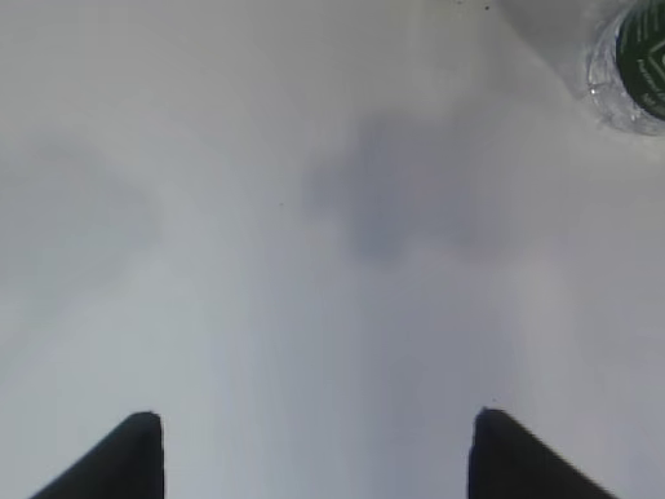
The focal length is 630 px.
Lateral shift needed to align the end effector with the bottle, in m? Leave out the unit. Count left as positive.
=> -0.131
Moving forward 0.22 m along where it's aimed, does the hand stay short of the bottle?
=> No
